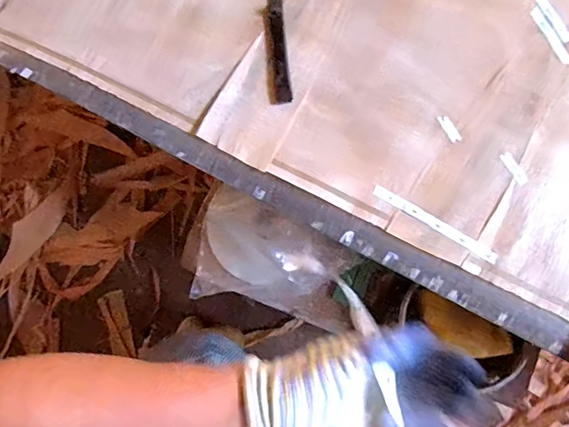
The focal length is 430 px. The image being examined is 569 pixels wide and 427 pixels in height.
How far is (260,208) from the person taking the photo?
0.666 m

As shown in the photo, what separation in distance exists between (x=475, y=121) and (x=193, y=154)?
364 mm

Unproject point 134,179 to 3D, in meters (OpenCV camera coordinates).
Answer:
(-0.483, -0.111, 1.405)

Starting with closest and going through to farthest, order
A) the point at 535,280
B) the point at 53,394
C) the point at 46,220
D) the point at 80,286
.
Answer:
the point at 53,394 < the point at 535,280 < the point at 80,286 < the point at 46,220

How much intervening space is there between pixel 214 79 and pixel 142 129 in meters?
0.117

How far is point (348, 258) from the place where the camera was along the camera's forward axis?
2.098ft

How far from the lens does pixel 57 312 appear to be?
1.328 m

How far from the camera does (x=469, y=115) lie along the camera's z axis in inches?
21.26

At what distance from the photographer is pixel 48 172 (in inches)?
57.33

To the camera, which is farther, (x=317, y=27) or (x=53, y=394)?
(x=317, y=27)

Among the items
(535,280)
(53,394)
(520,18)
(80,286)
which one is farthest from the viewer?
(80,286)

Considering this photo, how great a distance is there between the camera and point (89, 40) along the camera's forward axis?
0.589 meters

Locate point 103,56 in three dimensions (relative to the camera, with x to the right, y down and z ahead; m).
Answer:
(-0.244, -0.213, 0.585)

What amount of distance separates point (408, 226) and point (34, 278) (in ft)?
4.139

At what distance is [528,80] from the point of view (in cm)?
54.1

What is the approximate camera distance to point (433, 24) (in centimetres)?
56.5

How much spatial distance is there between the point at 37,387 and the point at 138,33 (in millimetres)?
469

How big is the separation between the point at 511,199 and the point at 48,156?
4.619 feet

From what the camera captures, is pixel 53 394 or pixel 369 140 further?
pixel 369 140

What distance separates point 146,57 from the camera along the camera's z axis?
0.582m

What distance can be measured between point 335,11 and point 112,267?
1093mm

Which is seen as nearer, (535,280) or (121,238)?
(535,280)

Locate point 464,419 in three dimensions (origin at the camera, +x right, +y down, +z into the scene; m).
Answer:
(0.513, 0.584, 1.232)
